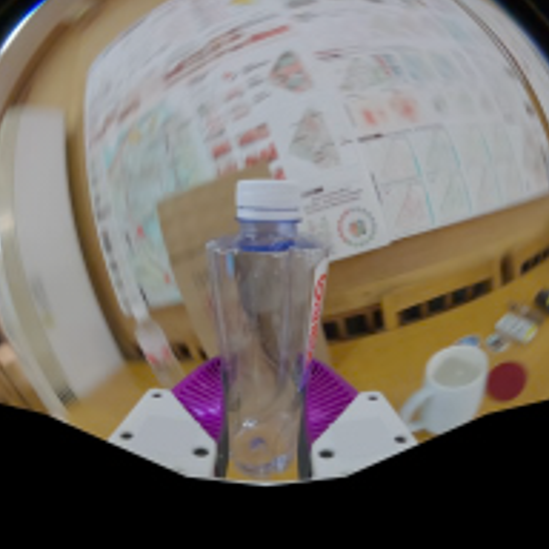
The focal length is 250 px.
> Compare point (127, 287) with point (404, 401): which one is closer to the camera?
point (404, 401)
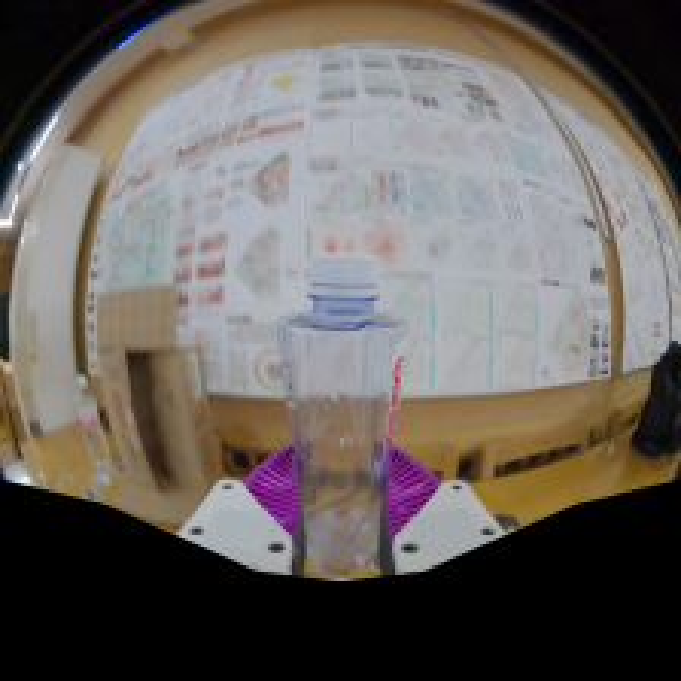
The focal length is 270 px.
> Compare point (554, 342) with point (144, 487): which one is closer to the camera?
point (144, 487)
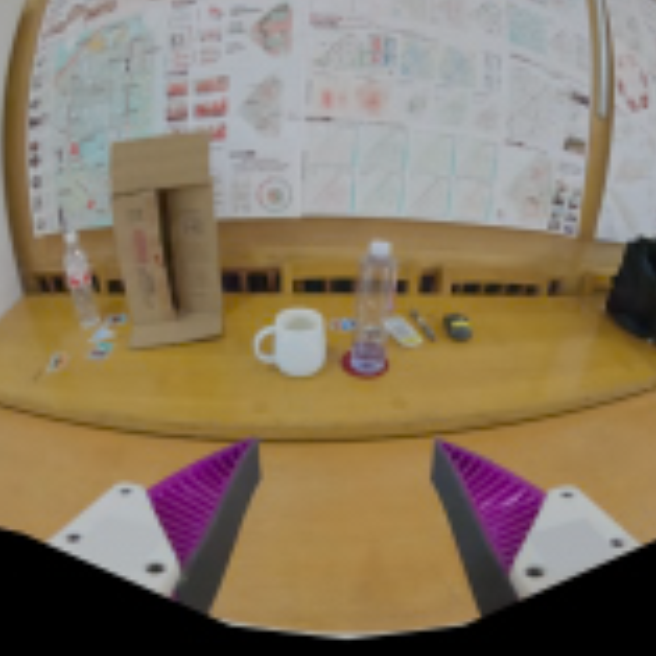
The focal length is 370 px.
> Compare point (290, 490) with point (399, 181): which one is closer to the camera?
point (290, 490)
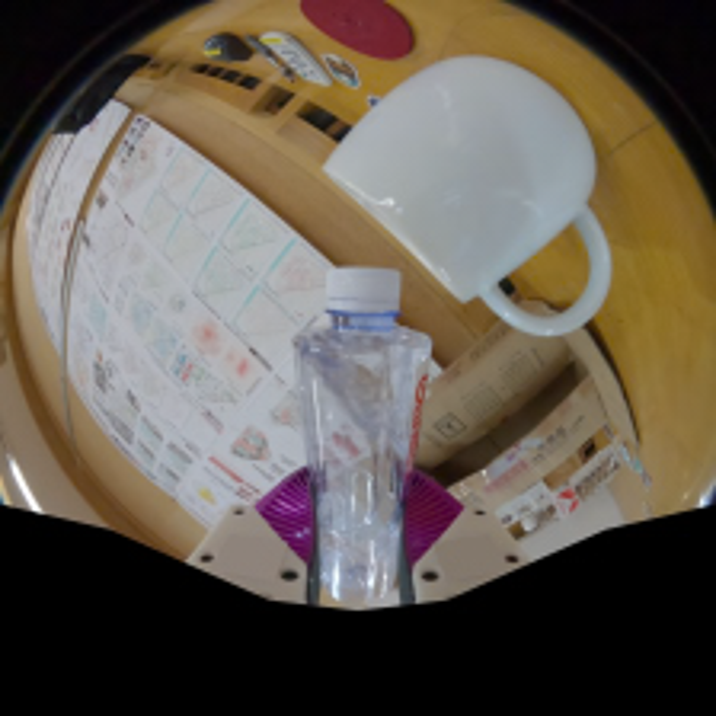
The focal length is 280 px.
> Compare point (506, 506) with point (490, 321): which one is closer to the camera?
point (490, 321)
